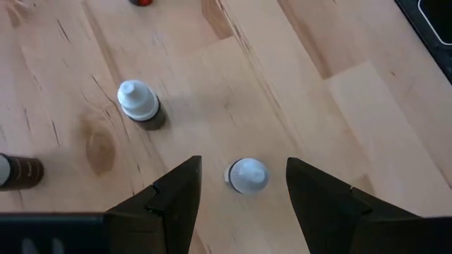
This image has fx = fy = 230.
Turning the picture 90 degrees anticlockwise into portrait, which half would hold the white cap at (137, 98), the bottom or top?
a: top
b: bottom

b: bottom

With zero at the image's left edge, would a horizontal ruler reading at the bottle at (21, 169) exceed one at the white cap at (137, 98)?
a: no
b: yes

a: no

